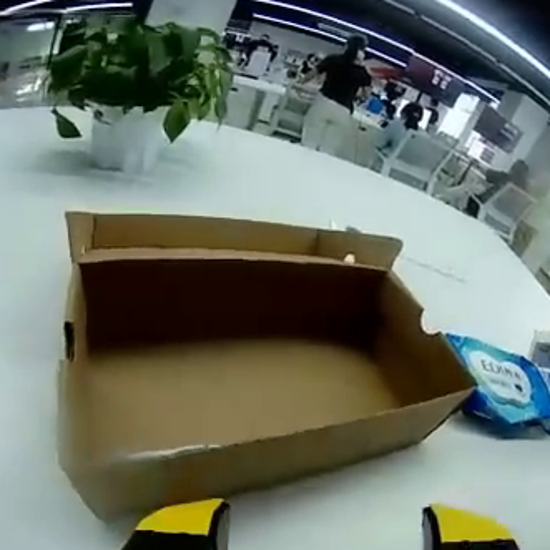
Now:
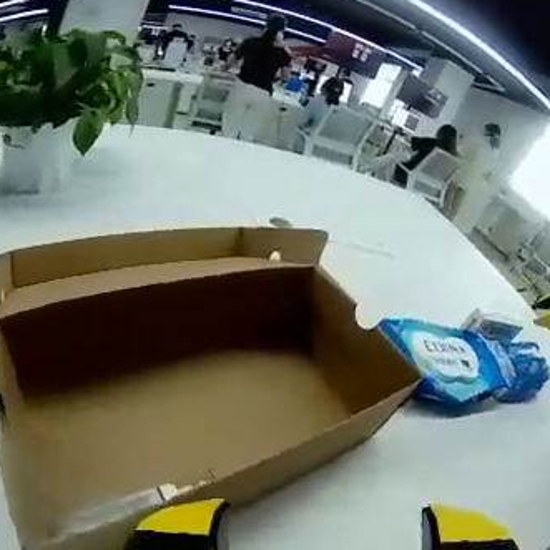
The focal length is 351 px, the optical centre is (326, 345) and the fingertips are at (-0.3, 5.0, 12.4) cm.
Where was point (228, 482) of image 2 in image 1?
[278, 445]
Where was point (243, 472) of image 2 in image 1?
[286, 439]
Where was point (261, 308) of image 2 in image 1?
[332, 302]
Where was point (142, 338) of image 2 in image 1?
[215, 309]
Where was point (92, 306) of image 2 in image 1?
[173, 269]
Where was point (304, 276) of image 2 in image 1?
[376, 278]
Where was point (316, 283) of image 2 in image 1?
[386, 286]
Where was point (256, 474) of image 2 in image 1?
[300, 452]
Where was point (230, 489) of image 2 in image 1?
[277, 454]
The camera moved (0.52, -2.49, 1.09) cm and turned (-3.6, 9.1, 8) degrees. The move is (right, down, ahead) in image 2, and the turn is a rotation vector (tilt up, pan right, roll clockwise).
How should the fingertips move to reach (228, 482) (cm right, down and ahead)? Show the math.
Match in image 1: (278, 445)
Lens distortion: too large to triangulate
Depth ≈ 17.2 cm
Right of the camera ≈ -5.2 cm
Down from the camera ≈ 7.3 cm
Offset = (right, down, depth) - fingertips = (-5.2, 7.3, 17.2) - (-0.3, 5.0, 12.4) = (-4.9, 2.3, 4.8) cm
Would the fingertips close on that exact spot? no
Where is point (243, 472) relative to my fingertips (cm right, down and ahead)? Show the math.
Match in image 1: (286, 439)
Lens distortion: too large to triangulate
Depth ≈ 17.4 cm
Right of the camera ≈ -4.4 cm
Down from the camera ≈ 6.8 cm
Offset = (right, down, depth) - fingertips = (-4.4, 6.8, 17.4) - (-0.3, 5.0, 12.4) = (-4.1, 1.8, 5.0) cm
Would the fingertips close on that exact spot? no
